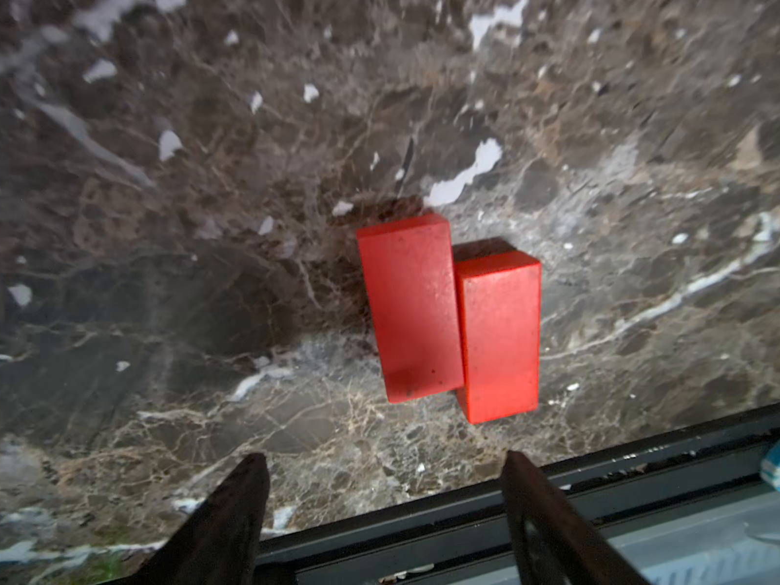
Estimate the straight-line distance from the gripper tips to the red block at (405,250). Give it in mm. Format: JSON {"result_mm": 61}
